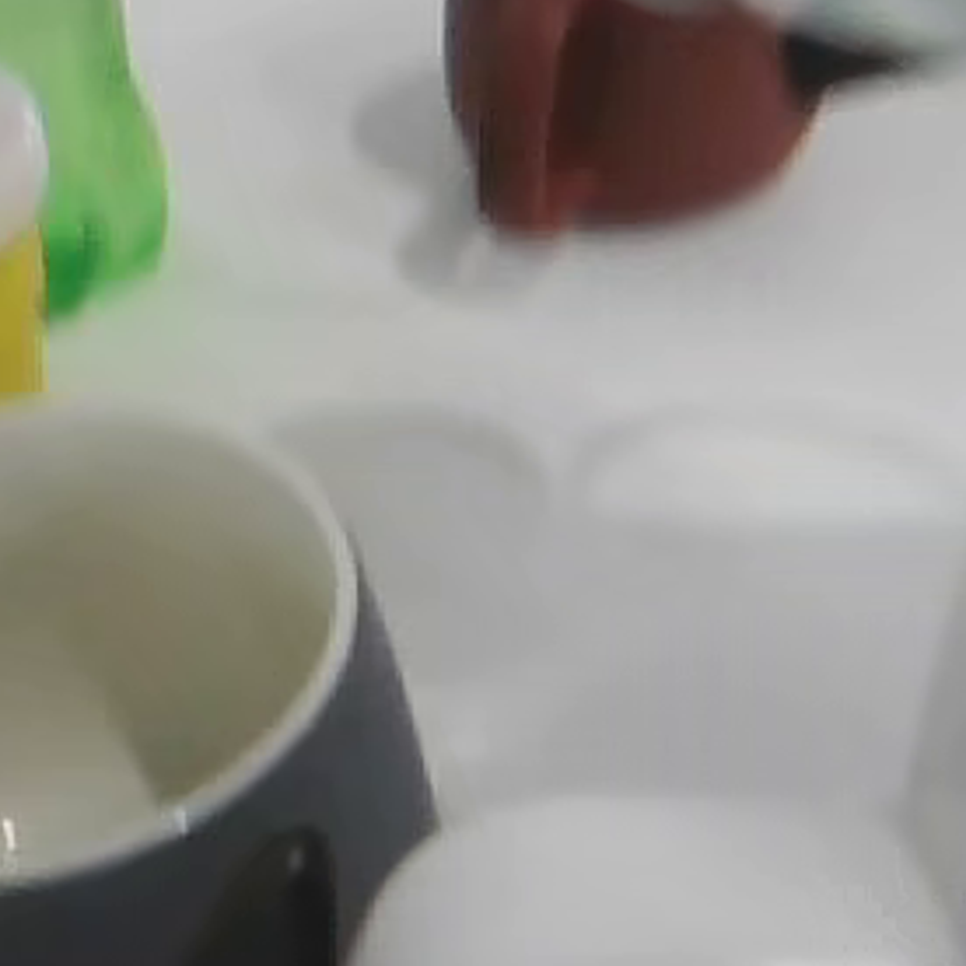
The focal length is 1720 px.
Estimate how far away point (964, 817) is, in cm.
8.4
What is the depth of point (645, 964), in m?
0.080
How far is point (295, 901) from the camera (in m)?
0.105
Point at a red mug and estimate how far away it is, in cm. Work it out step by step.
Location: (614, 113)
Endpoints: (493, 218), (627, 1)
Size in pixels = sqrt((627 - 493)^2 + (218 - 1)^2) = 255 px
Real size: about 5.3 cm
Depth = focal length * real size / size in pixels = 1720 * 5.3 / 255 = 35.7 cm
